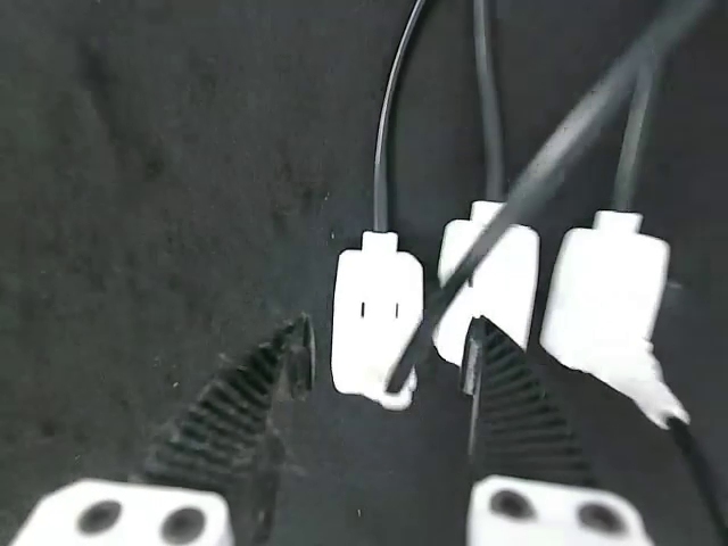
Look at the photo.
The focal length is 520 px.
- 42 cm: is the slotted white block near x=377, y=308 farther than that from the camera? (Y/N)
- N
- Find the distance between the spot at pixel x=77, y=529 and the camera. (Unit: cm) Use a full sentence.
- From where the picture was taken, the spot at pixel x=77, y=529 is about 7.1 cm away.
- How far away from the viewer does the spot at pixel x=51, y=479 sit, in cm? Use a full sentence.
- From the lens, the spot at pixel x=51, y=479 is about 20.6 cm away.
